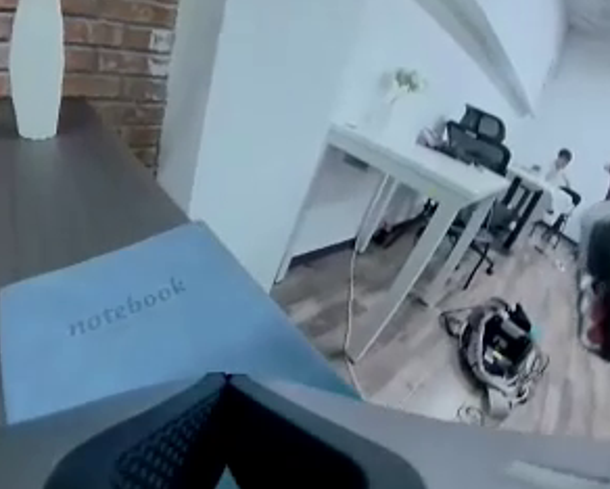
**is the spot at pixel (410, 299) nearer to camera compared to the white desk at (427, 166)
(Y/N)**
N.

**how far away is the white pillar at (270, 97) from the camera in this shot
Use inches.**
27.3 in.

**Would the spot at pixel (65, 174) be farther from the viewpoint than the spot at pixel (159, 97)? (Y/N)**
N.

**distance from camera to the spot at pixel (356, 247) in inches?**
80.3 in.

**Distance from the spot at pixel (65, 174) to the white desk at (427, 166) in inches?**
37.7 in.

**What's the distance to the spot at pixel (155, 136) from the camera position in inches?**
28.6 in.

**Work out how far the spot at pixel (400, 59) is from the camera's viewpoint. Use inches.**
51.5 in.

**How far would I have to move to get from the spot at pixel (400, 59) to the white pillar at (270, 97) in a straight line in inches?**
36.7 in.

